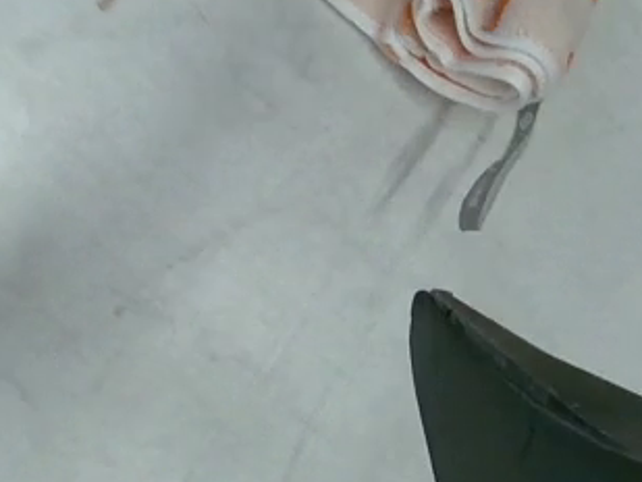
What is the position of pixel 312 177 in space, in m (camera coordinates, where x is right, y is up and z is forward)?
(-0.004, 0.026, 0.343)

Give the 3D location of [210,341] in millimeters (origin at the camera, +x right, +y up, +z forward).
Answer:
(-45, -41, 331)

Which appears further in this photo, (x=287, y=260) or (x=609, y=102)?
(x=609, y=102)

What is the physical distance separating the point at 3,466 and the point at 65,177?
4.49 inches

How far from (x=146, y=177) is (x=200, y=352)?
0.242 ft

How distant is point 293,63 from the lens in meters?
0.339

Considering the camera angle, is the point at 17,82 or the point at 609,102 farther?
the point at 609,102

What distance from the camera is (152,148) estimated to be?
0.320m

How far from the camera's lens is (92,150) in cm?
31.2

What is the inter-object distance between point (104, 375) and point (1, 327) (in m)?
0.045

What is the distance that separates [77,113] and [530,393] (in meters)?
0.250

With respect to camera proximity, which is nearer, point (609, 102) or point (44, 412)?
point (44, 412)

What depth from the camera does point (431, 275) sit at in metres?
0.363

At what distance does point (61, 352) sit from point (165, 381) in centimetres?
4.3

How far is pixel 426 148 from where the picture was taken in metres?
0.361

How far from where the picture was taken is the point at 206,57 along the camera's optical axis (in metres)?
0.326

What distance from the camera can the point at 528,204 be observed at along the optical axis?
1.241 ft

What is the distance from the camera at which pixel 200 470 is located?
1.087 feet

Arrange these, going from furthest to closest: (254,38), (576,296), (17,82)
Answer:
(576,296)
(254,38)
(17,82)

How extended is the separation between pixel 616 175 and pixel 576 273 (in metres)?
0.049

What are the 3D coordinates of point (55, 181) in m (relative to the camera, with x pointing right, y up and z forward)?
(-0.103, 0.023, 0.307)

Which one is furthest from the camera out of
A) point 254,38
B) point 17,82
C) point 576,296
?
point 576,296

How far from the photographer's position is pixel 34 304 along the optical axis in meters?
0.306
